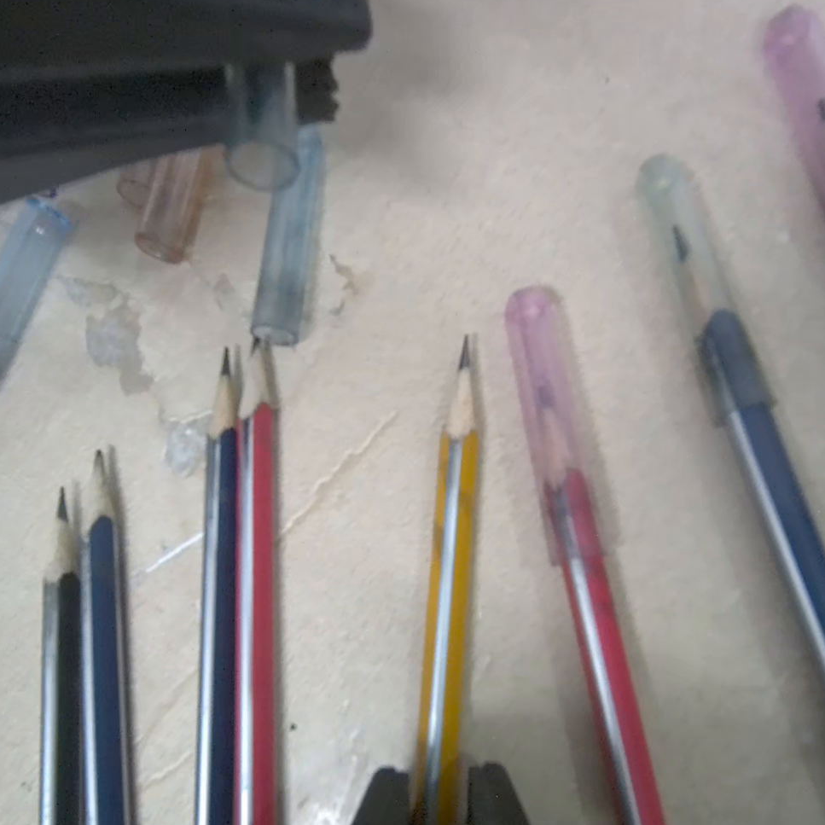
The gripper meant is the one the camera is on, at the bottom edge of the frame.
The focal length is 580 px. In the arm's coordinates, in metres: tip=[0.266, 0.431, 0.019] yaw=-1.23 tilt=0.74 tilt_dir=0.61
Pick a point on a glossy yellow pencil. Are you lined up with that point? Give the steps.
Glossy yellow pencil: at (456, 467)
Going straight down, the gripper lands at: (445, 808)
Gap right in the image ~ 0.002 m
Gap up in the image ~ 0.054 m
Image right, in the arm's axes = (cos(yaw), sin(yaw)) = (cos(-1.23), sin(-1.23)) = (0.334, -0.942)
Image up, in the arm's axes = (-sin(yaw), cos(yaw)) = (0.942, 0.334)
Move = gap right * image right + gap up * image up = 0.002 * (0.334, -0.942) + 0.054 * (0.942, 0.334) = (0.052, 0.016) m
New position = tip + move = (0.266, 0.431) + (0.052, 0.016) = (0.318, 0.447) m
Length of the move = sqrt(0.052**2 + 0.016**2) = 0.054 m
Lined up (within 0.02 m)? 0.054 >= 0.02, so no
